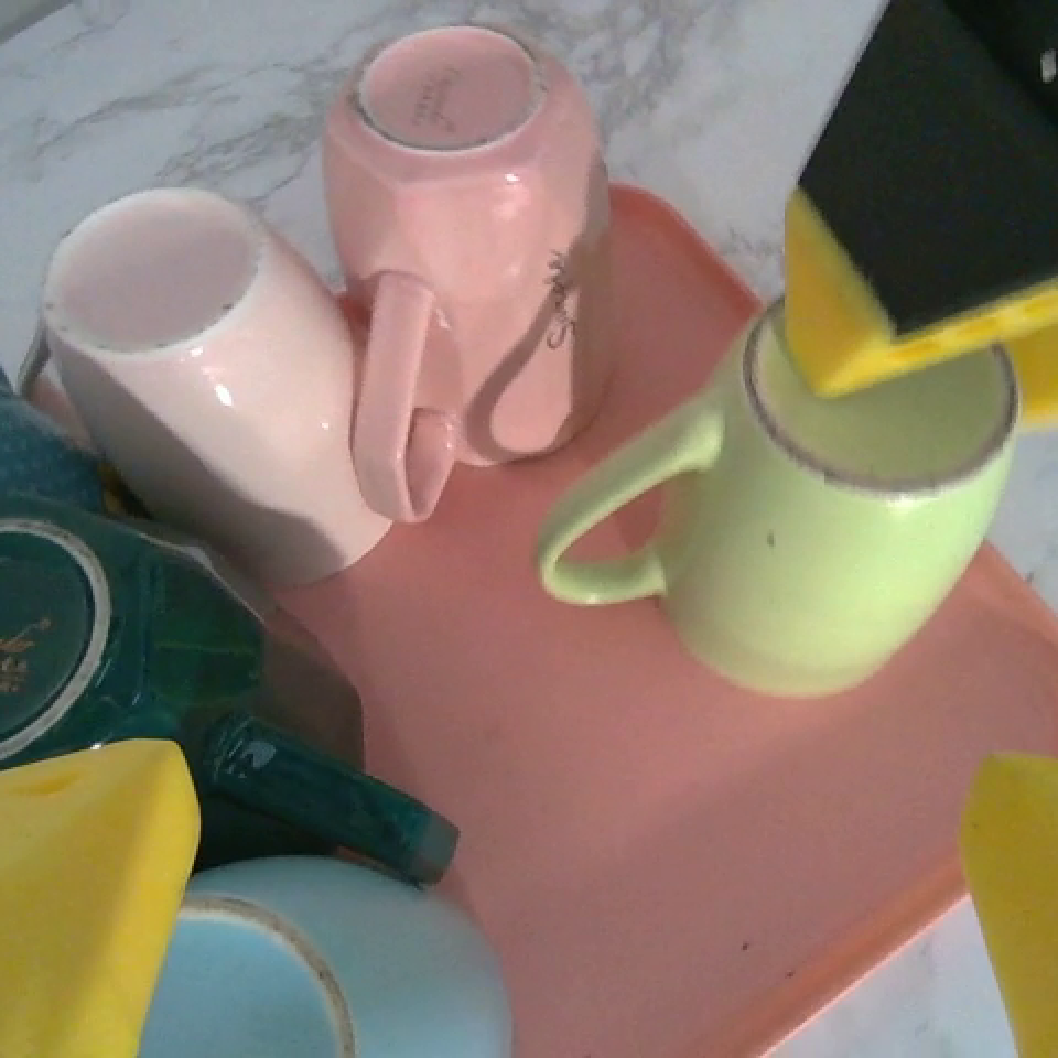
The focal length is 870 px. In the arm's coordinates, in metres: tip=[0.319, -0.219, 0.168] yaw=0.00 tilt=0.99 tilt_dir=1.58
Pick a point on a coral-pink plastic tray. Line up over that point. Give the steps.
Coral-pink plastic tray: at (596, 816)
Spot straight below the gripper: (590, 898)
Offset right in the image ≈ 0.002 m
Offset up in the image ≈ 0.022 m
Image right, in the arm's axes = (cos(yaw), sin(yaw)) = (cos(0.00), sin(0.00)) = (1.000, 0.000)
Image up, in the arm's axes = (-sin(yaw), cos(yaw)) = (0.000, 1.000)
Move = offset right * image right + offset up * image up = 0.002 * (1.000, 0.000) + 0.022 * (0.000, 1.000) = (0.002, 0.022) m
New position = tip + move = (0.319, -0.219) + (0.002, 0.022) = (0.321, -0.197) m
Length of the move = sqrt(0.002^2 + 0.022^2) = 0.022 m
Lined up to begin with (within 0.02 m)? 0.022 >= 0.02, so no
